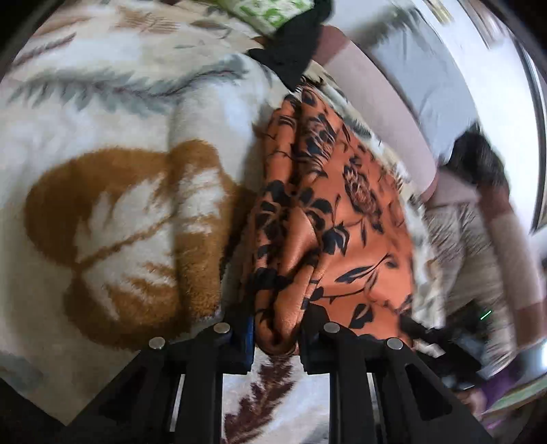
How far away from the viewer does the leaf-patterned blanket at (119, 212) sit?
[A] 40 mm
[B] 83 mm
[C] 9 mm
[D] 19 mm
B

How far away from the viewer does the black garment at (293, 57) sit?
[A] 310 mm
[B] 456 mm
A

How far away from the viewer does pixel (281, 203) sit?
[A] 431 mm
[B] 128 mm
[C] 192 mm
[D] 287 mm
B

How far away from the viewer does the pink bolster at (386, 113) sit?
[A] 918 mm
[B] 512 mm
[C] 1648 mm
[D] 2957 mm
B

How far away from the viewer does pixel (175, 88) sit?
[A] 77 mm
[B] 28 mm
[C] 46 mm
[D] 127 mm
D

